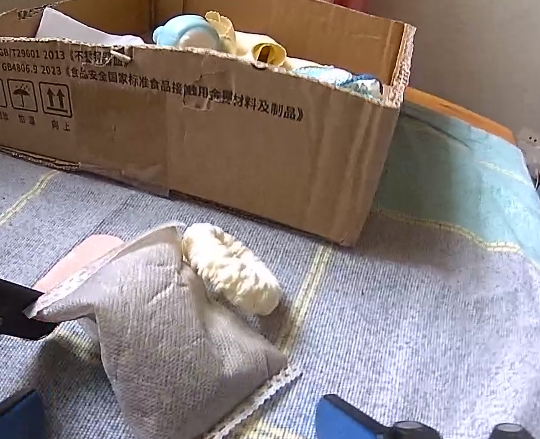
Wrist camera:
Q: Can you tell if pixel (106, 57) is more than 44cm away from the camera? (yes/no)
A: no
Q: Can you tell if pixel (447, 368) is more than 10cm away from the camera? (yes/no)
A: yes
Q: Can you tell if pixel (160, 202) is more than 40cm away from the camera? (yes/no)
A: no
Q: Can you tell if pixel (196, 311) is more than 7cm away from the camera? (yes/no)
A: yes
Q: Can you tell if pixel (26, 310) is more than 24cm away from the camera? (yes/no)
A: no
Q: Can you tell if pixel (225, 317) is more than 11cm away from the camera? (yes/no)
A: yes
